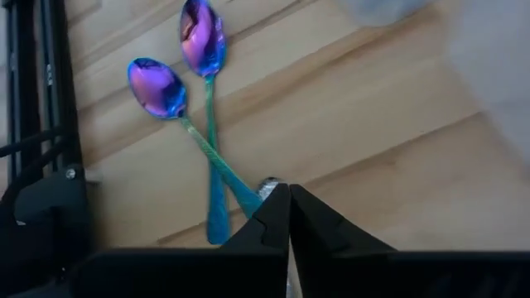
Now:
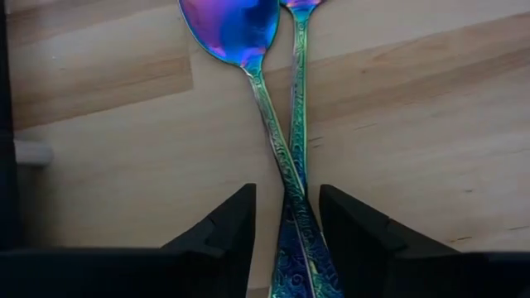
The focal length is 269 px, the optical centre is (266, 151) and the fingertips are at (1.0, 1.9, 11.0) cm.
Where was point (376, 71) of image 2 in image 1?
[248, 97]
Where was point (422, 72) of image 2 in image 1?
[268, 93]
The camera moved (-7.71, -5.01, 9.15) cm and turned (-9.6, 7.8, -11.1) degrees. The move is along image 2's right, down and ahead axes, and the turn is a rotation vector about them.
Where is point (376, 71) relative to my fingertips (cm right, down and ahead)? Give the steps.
Same point in image 1: (248, 97)
Lens distortion: small
Corrected for the turn = (248, 97) rotated by (9.6, -7.8, 11.1) degrees = (225, 41)
Parallax in x = 225 - 376 = -151 px
Pixels from centre = 225 - 266 = -41 px
Depth = (focal length * move right - pixels from centre * move ahead) / parallax = (269 * (-7.71) - (-41) * 9.15) / (-151) = (-2073.99 - (-375.15)) / (-151) = -1698.84 / (-151) = 11.3 cm
Right of the camera = (x - centre x) * depth / focal length = (376 - 266) * 11.3 / 269 = 4.6 cm
Down from the camera = (y - centre y) * depth / focal length = (71 - 151) * 11.3 / 269 = -3.4 cm
From the fingertips = (right, down, depth) - fingertips = (4.6, -3.4, 11.3) - (1.0, 1.9, 11.0) = (3.6, -5.3, 0.3) cm
Between the fingers? no
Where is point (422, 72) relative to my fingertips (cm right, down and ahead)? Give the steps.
Same point in image 1: (268, 93)
Lens distortion: small
Corrected for the turn = (268, 93) rotated by (9.6, -7.8, 11.1) degrees = (247, 41)
Parallax in x = 247 - 422 = -175 px
Pixels from centre = 247 - 266 = -19 px
Depth = (focal length * move right - pixels from centre * move ahead) / parallax = (269 * (-7.71) - (-19) * 9.15) / (-175) = (-2073.99 - (-173.85)) / (-175) = -1900.14 / (-175) = 10.9 cm
Right of the camera = (x - centre x) * depth / focal length = (422 - 266) * 10.9 / 269 = 6.3 cm
Down from the camera = (y - centre y) * depth / focal length = (72 - 151) * 10.9 / 269 = -3.2 cm
From the fingertips = (right, down, depth) - fingertips = (6.3, -3.2, 10.9) - (1.0, 1.9, 11.0) = (5.3, -5.1, -0.1) cm
Between the fingers? no
